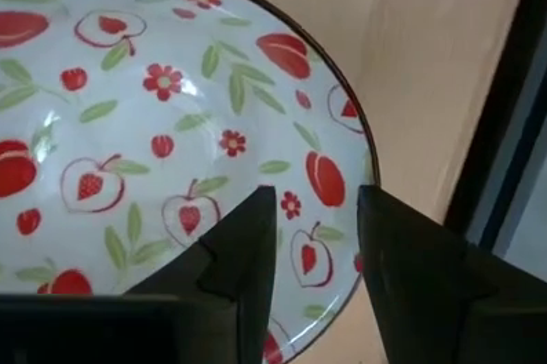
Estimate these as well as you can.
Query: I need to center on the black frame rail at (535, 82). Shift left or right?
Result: right
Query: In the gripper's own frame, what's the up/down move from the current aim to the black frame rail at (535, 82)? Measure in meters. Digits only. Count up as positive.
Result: +0.018
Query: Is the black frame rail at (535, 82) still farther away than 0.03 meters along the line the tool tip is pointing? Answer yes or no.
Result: yes
